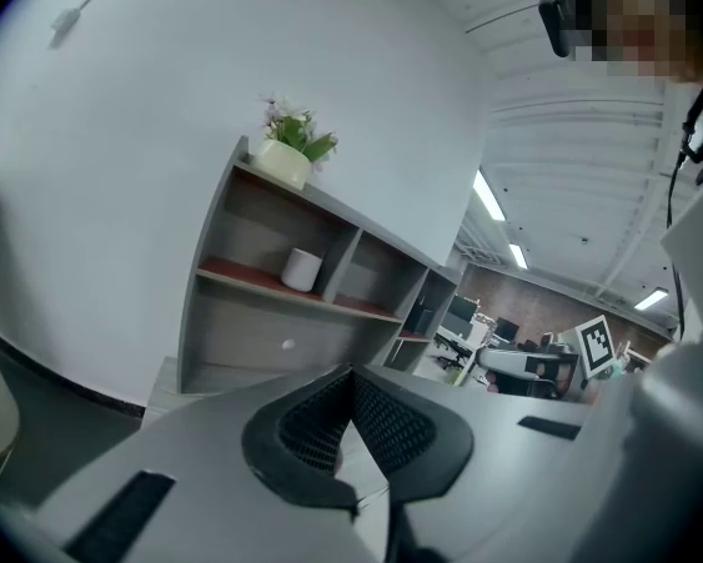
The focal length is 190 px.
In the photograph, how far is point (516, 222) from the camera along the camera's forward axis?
2.397 meters

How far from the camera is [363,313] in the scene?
0.533 metres

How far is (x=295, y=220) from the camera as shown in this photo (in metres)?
0.479

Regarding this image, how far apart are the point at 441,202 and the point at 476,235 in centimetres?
330.6

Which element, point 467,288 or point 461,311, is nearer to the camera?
point 461,311

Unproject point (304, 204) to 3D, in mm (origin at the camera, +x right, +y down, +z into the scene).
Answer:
(-112, -183, 416)

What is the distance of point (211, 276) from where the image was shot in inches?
12.22

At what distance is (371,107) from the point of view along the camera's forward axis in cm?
46.6

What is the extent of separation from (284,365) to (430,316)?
2.025 feet

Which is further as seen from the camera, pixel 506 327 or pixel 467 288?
pixel 467 288

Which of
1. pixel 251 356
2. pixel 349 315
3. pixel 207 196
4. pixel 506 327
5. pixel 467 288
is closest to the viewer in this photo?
pixel 207 196

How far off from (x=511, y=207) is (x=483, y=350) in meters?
3.144

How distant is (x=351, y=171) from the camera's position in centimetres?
51.0

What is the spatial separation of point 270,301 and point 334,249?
239 mm

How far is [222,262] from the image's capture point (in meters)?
0.389

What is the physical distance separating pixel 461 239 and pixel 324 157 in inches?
148.36

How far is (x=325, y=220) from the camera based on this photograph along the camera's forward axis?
1.679 ft

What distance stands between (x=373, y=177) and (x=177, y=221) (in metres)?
0.565

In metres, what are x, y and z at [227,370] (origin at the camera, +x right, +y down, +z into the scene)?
(-0.382, 0.281, 0.498)

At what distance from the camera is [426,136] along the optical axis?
1.970 feet

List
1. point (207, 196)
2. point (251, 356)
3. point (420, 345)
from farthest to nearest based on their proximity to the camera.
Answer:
1. point (420, 345)
2. point (251, 356)
3. point (207, 196)

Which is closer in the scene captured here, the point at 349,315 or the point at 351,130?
the point at 351,130

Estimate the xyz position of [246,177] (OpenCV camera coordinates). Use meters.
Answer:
(-0.225, -0.220, 0.338)
